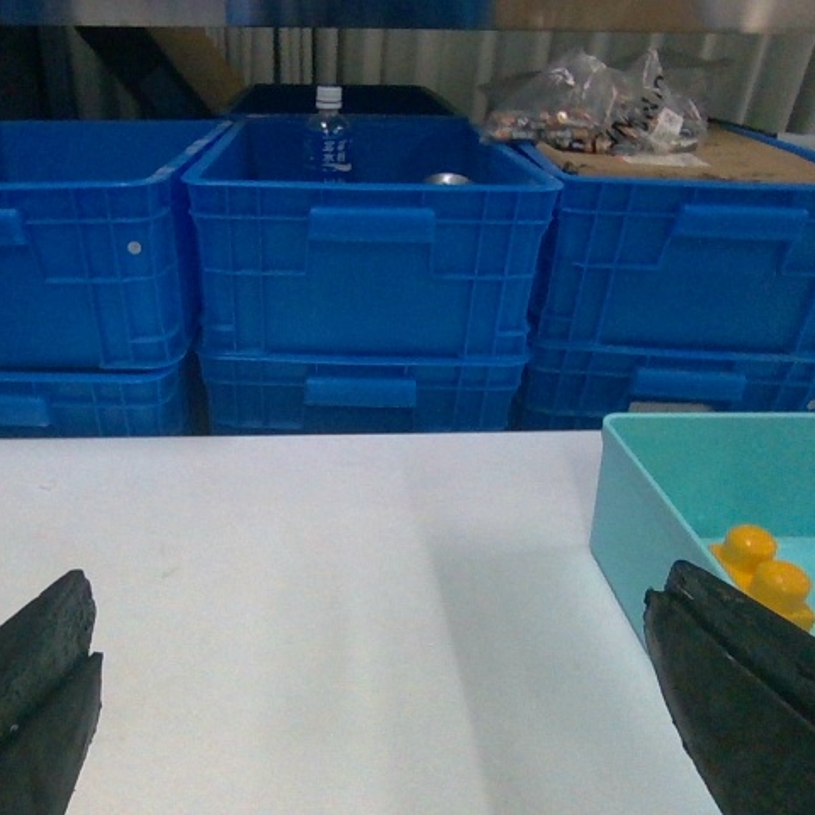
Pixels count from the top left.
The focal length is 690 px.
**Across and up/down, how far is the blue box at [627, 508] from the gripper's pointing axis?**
17.8 centimetres to the right and 18.4 centimetres down.

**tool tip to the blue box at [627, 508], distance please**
36.0 centimetres.

